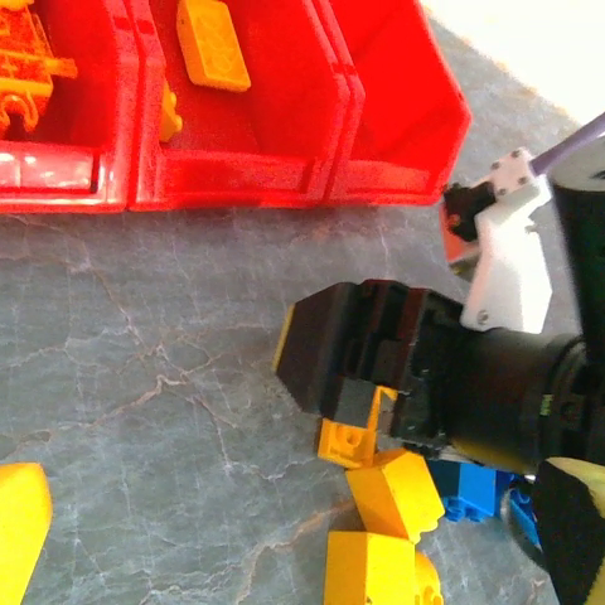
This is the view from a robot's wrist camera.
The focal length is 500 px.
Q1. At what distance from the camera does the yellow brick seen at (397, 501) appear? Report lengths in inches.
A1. 10.0

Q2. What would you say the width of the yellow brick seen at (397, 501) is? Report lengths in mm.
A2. 44

